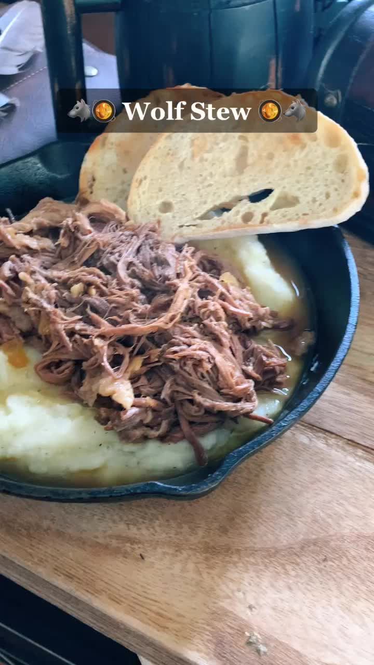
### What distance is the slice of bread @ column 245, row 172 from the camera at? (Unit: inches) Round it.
18

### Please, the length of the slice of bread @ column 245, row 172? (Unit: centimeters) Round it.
13

